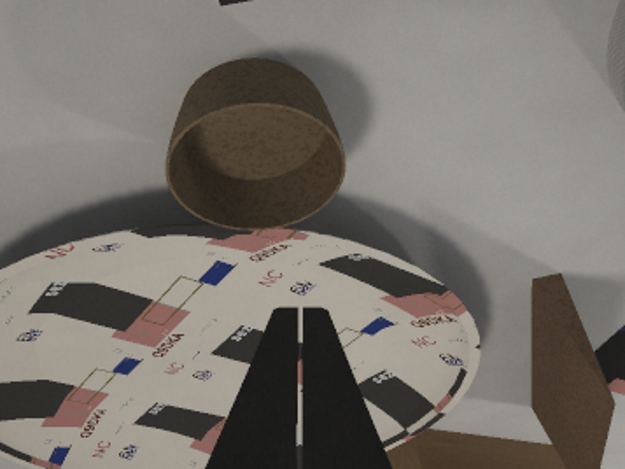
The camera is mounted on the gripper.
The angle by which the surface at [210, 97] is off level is 82°.
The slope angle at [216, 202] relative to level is 82°.
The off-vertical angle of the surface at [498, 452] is 0°.
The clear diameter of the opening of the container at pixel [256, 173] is 5.2cm.
